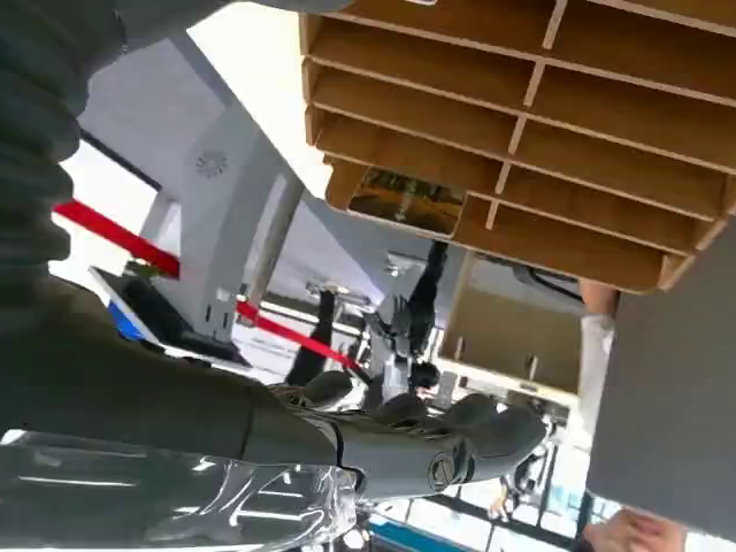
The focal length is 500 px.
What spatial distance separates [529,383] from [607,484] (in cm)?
233.8

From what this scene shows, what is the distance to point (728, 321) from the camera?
0.329 metres

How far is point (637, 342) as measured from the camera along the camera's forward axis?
0.335 m

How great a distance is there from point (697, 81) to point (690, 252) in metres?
0.092

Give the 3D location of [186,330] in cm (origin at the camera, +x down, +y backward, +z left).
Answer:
(14.2, -132.8, 46.5)

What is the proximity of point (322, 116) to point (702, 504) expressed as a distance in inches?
12.71

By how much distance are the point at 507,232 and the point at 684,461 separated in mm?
188

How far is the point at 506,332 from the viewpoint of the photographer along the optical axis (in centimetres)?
276.4

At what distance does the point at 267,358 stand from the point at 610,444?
770.3cm

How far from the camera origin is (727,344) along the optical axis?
0.323m

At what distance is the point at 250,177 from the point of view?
1505 mm

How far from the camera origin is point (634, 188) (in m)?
0.221

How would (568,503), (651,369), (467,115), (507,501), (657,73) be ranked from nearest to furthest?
(657,73) < (467,115) < (651,369) < (507,501) < (568,503)

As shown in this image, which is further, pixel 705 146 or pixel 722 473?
pixel 722 473

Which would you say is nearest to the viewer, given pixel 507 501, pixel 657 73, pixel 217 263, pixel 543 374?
pixel 657 73

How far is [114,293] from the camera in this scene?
1256 mm

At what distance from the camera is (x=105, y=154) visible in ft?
11.075

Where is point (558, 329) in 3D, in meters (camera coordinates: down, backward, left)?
(0.311, -2.802, -1.107)

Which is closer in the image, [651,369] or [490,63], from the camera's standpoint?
[490,63]

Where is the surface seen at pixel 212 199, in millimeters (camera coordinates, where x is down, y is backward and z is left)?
(-216, -1445, 435)

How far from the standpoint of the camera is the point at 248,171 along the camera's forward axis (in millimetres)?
1491

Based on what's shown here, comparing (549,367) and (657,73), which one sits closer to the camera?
(657,73)

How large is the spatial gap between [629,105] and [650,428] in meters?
0.215
